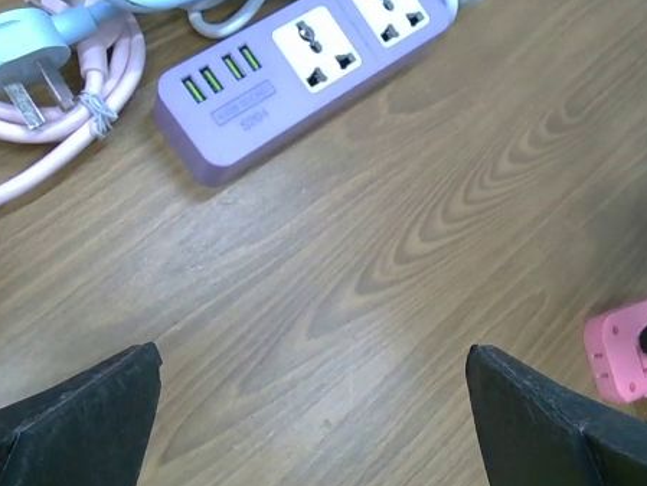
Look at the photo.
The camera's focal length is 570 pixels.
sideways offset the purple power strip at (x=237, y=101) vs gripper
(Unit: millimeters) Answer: 38 mm to the left
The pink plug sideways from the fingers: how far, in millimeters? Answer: 186 mm to the right
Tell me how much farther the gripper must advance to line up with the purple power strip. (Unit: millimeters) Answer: Around 144 mm
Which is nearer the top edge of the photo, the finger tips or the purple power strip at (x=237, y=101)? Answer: The purple power strip at (x=237, y=101)
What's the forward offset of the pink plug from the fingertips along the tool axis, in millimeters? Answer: Around 94 mm
